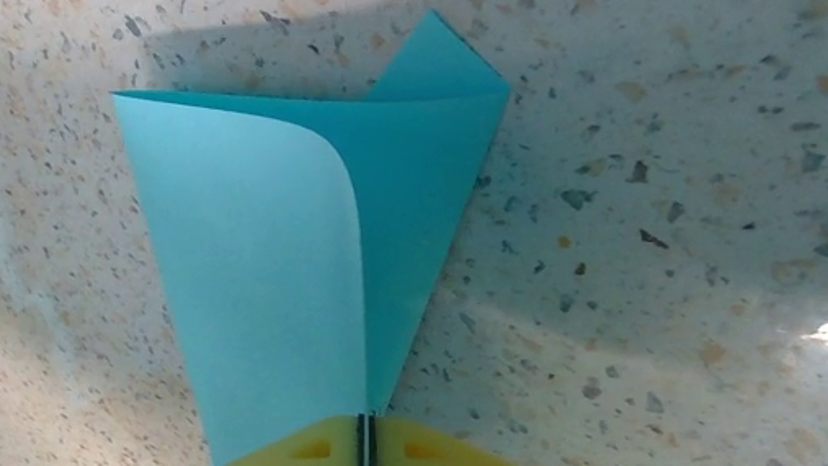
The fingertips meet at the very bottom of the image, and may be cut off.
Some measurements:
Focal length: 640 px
Advance the TCP 10 centimetres along its approach direction: would it remain short of the paper located at 302,216?
(a) No (b) Yes
Answer:
a
What's the planar correction from the current tool axis to the paper located at 302,216?
Answer:
left by 1.3 centimetres, then up by 1.7 centimetres
